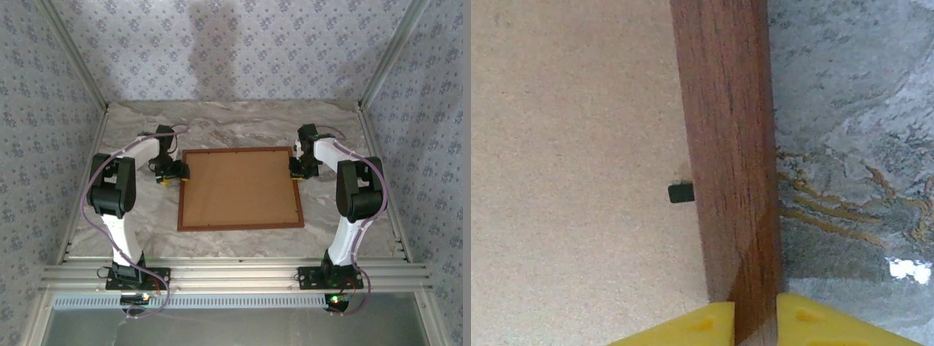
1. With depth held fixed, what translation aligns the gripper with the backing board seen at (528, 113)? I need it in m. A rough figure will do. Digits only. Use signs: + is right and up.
-0.05, 0.04
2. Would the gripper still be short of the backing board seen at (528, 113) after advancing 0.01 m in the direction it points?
yes
